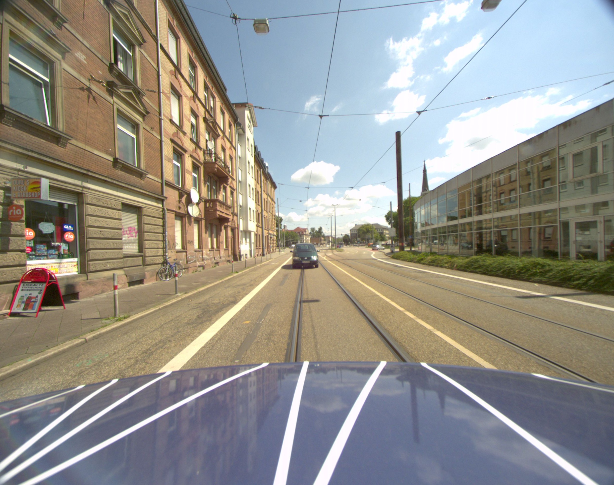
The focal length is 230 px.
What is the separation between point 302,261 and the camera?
14.7 metres

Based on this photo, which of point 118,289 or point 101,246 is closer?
point 101,246

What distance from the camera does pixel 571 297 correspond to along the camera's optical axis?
6183mm

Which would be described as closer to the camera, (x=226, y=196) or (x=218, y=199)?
(x=218, y=199)

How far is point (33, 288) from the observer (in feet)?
17.6

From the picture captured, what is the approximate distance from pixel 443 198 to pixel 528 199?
1128cm

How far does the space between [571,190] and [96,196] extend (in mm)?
20060

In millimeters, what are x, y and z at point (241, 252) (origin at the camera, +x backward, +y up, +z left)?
(-24376, -1050, 6994)

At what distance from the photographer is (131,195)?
9.26 m

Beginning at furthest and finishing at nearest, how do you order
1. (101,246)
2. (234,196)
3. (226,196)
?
(234,196), (226,196), (101,246)

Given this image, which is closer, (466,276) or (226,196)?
(466,276)

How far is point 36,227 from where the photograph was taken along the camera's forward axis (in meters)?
6.95

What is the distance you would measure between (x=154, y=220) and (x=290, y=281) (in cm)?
691

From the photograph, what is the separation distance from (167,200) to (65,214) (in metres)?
4.28

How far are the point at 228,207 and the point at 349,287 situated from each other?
13.6m

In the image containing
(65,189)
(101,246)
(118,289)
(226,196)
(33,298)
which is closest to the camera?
(33,298)

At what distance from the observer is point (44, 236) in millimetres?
6348

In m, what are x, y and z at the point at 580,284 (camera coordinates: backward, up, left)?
(-6.53, -1.21, -7.81)

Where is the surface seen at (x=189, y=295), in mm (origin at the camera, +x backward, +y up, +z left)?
(-8130, -1918, 4204)

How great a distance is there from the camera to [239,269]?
16622mm

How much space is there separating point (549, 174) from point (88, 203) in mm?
26084

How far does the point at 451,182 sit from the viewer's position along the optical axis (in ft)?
69.4

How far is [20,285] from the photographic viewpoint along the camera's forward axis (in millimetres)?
5416
